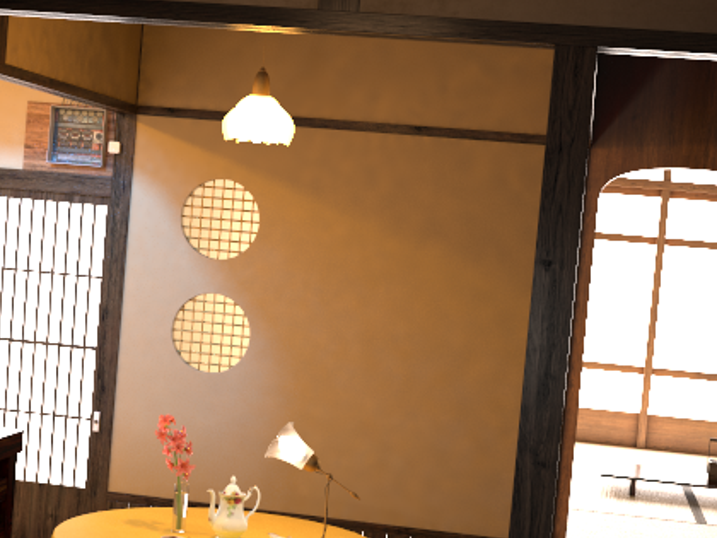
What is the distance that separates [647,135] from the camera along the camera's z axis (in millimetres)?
7565

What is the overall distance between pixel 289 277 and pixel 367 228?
48 cm

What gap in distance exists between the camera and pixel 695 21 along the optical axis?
12.2 feet

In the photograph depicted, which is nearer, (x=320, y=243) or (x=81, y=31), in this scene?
(x=81, y=31)

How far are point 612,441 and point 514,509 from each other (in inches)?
322

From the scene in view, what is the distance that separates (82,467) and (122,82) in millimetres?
3150

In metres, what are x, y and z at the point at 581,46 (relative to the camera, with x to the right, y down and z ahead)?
(0.55, -0.54, 3.76)

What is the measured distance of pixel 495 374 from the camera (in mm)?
7688

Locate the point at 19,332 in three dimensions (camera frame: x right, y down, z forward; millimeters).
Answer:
(-2244, 418, 9944)

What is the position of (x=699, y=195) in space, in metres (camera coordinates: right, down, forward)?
(2.60, -0.56, 11.66)

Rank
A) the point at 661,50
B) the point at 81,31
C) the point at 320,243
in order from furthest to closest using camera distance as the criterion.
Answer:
the point at 320,243 → the point at 81,31 → the point at 661,50

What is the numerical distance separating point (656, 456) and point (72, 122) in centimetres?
546

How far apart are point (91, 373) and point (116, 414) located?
6.15 feet

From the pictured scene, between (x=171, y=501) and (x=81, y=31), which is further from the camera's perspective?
(x=171, y=501)

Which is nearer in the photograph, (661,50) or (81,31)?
(661,50)

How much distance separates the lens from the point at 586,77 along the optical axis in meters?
3.76

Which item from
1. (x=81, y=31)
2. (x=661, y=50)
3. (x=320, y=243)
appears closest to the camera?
(x=661, y=50)

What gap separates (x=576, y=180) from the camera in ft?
12.4

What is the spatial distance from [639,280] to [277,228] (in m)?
8.69

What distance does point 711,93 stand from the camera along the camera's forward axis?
24.7 ft

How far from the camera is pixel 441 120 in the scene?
304 inches

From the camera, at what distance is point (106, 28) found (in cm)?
736

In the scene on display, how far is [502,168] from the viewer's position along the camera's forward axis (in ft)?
25.2
